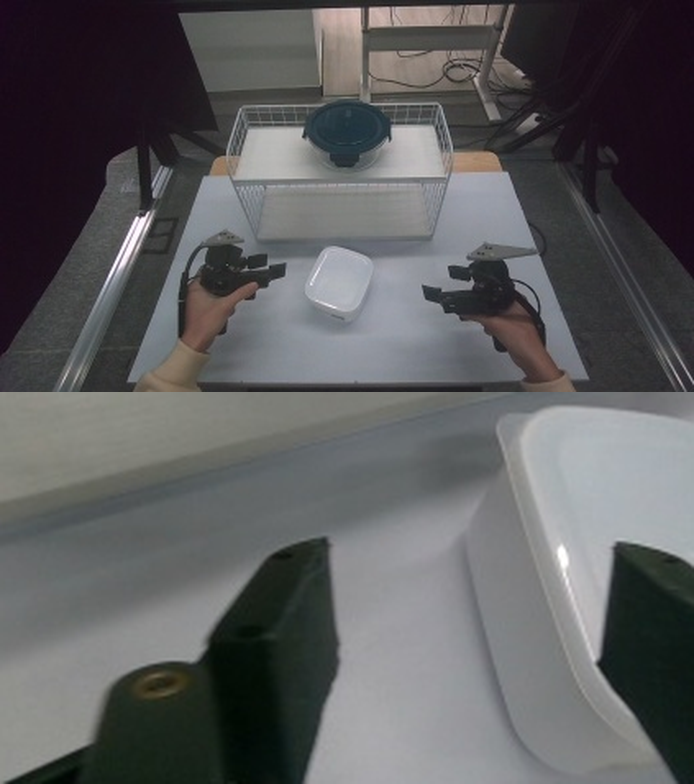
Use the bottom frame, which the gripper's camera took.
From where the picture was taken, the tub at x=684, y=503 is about 190 millimetres away.
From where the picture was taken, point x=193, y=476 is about 227 millimetres away.
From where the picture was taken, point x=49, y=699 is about 181 millimetres away.
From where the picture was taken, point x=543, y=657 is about 174 millimetres away.
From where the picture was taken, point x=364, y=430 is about 257 millimetres away.
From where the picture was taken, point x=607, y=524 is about 175 millimetres away.
